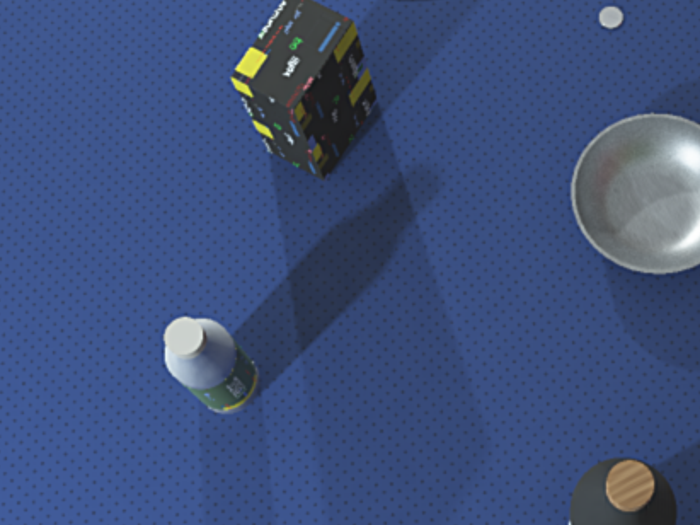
I want to know how far the bowl at (656, 193) is from the camera. (in m) The depth is 1.27 m.
How far is the bottle at (620, 522) from where the picture was taken in m? 0.95 m from the camera.
How far into the scene is the spot at pixel (411, 396), counting from the camera in m? I'd say 1.25 m.
Please tell me the depth of the spot at pixel (160, 74) as seen from the camera. (in m) Depth: 1.38 m.
